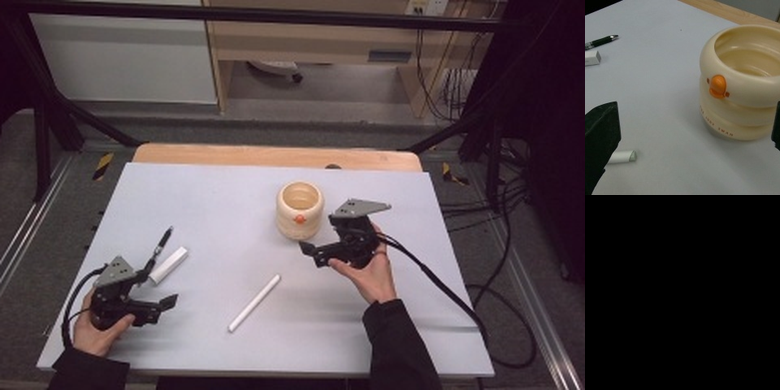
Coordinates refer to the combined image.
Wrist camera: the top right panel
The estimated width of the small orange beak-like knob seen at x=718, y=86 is 0.6in.
